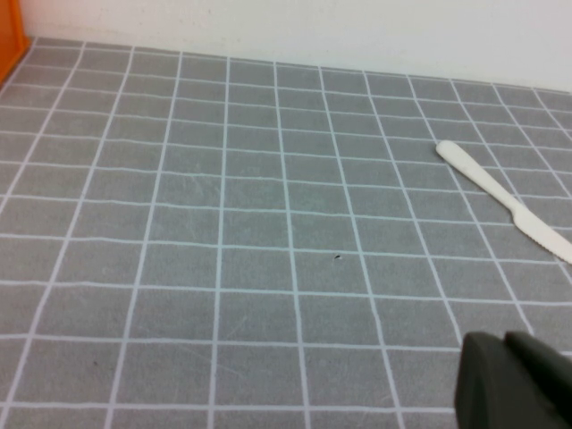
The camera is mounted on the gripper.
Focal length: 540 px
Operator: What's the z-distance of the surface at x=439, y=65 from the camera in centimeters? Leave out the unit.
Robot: 59.6
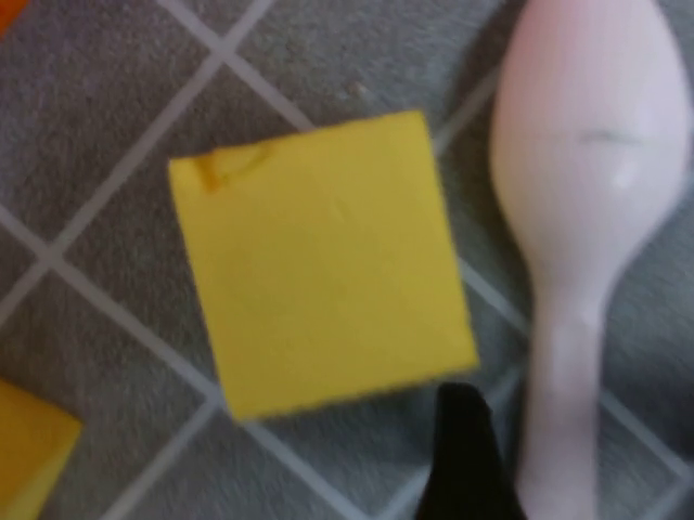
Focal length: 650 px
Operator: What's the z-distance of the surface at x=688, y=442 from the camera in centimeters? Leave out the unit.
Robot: 13.6
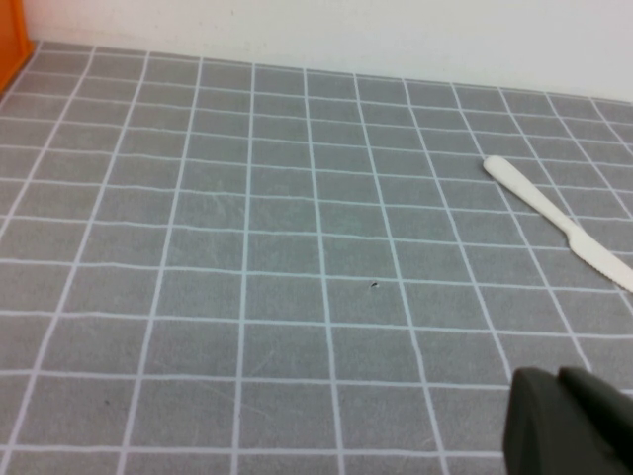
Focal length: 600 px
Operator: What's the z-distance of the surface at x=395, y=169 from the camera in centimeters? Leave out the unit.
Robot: 47.6
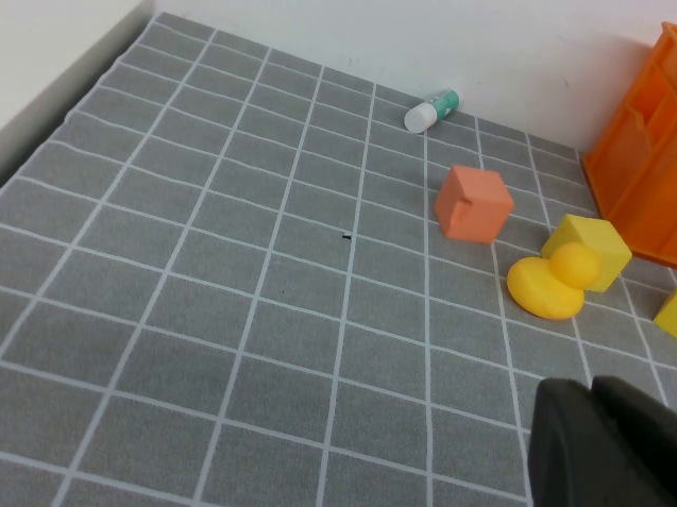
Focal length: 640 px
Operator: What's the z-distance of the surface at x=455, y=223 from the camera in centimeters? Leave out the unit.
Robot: 44.6
